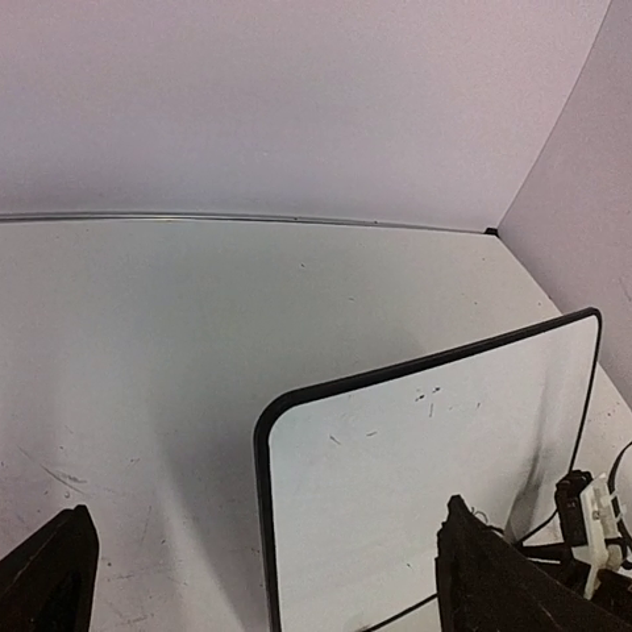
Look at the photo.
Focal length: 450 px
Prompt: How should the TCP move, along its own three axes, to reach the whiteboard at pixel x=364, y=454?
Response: Right: 4.7 centimeters, down: 7.0 centimeters and forward: 9.8 centimeters.

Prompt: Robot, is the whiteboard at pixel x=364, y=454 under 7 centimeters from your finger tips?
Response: No.

